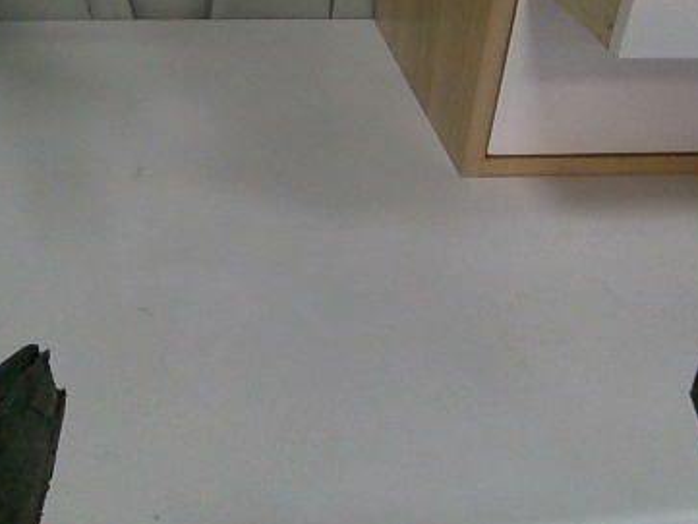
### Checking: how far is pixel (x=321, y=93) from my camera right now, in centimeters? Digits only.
54.1

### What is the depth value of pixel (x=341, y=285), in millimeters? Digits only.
361

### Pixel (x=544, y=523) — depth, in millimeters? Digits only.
263

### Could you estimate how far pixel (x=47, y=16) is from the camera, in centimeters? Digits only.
61.2

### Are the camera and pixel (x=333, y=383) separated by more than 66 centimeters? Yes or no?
No

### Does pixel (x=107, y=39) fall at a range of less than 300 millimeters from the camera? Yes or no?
No

